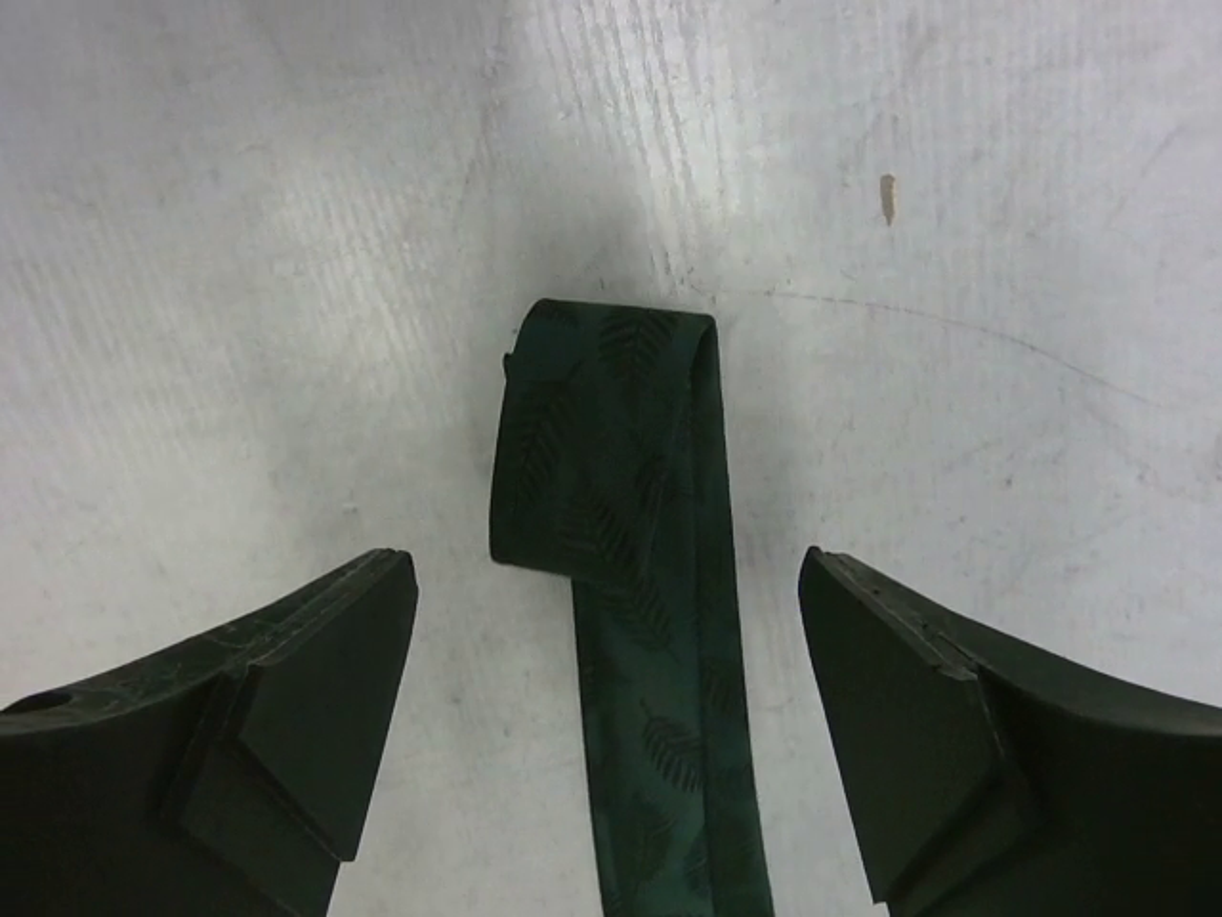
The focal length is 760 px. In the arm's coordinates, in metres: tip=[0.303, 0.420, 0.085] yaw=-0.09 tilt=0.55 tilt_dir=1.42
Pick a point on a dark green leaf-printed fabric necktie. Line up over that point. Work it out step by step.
Dark green leaf-printed fabric necktie: pixel (608, 478)
Spot straight below the gripper: (589, 492)
Gap right in the picture ≈ 0.004 m
Gap up in the picture ≈ 0.003 m
Picture right, in the arm's axes = (cos(yaw), sin(yaw)) = (cos(-0.09), sin(-0.09)) = (0.996, -0.090)
Picture up, in the arm's axes = (-sin(yaw), cos(yaw)) = (0.090, 0.996)
Move = gap right · picture right + gap up · picture up = 0.004 · (0.996, -0.090) + 0.003 · (0.090, 0.996) = (0.004, 0.003) m
New position = tip + move = (0.303, 0.420) + (0.004, 0.003) = (0.307, 0.423) m
Length of the move = √(0.004² + 0.003²) = 0.005 m
Lined up before the move (within 0.02 m)? 0.005 < 0.02, so yes
